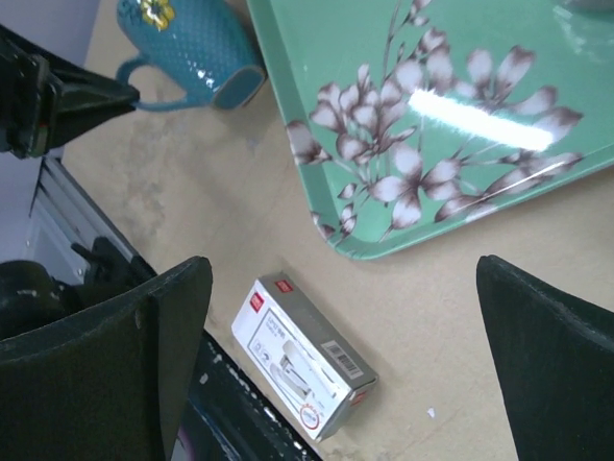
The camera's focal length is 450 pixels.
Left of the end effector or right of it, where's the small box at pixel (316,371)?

left

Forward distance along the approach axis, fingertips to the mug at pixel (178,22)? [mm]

231 millimetres

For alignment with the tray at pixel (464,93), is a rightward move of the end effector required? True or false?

true

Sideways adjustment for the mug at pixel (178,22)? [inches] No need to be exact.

5 inches to the left

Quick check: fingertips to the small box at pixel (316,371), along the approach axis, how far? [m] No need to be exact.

0.03 metres

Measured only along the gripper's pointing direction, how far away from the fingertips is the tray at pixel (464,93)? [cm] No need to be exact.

15 centimetres

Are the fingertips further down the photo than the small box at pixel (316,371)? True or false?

false

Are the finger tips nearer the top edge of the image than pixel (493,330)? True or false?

true

